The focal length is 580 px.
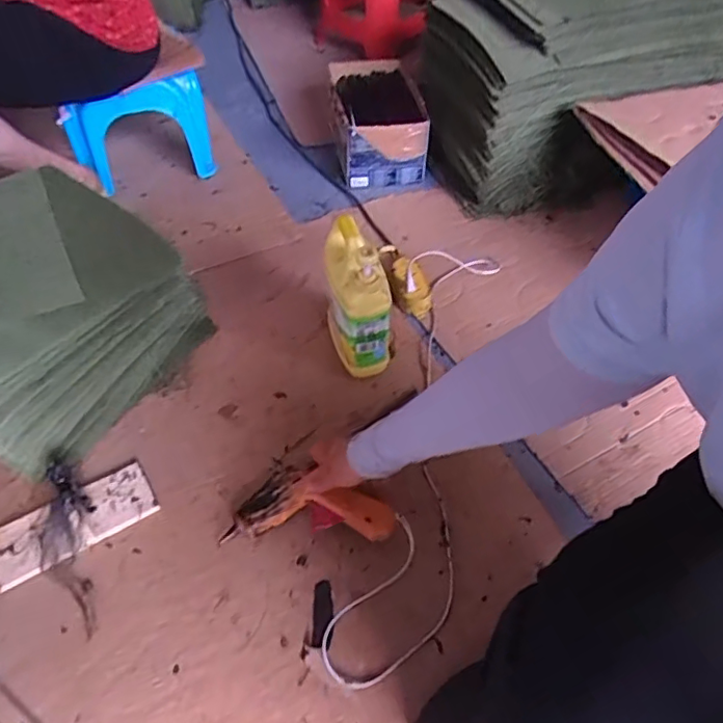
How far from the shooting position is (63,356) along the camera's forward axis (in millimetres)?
744

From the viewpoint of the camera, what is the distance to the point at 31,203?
814 millimetres

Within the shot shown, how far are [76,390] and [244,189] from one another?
0.625 metres

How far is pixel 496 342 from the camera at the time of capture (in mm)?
481

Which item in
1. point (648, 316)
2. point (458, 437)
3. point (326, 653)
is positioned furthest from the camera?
point (326, 653)

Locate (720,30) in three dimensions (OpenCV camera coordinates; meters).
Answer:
(0.641, -0.591, 1.040)

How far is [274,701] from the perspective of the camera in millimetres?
633

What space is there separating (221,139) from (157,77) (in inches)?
8.23

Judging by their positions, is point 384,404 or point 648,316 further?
point 384,404

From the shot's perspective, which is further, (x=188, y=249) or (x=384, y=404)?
(x=188, y=249)

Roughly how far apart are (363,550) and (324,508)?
2.81 inches

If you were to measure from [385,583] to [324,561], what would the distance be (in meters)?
0.083

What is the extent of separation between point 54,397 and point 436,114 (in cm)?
112.3

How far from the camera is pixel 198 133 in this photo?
1.275m

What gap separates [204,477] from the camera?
800mm

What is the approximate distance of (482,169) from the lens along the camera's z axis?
1.103 meters

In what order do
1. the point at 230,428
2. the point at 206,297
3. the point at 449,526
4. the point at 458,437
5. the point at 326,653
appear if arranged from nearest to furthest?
the point at 458,437, the point at 326,653, the point at 449,526, the point at 230,428, the point at 206,297

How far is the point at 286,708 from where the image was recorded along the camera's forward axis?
62.8cm

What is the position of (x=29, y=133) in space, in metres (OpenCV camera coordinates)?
(-0.624, -0.428, 1.094)

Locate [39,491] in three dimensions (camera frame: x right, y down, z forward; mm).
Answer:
(-429, 174, 776)

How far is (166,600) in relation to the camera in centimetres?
69.7

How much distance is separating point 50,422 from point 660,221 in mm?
759

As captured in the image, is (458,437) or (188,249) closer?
(458,437)
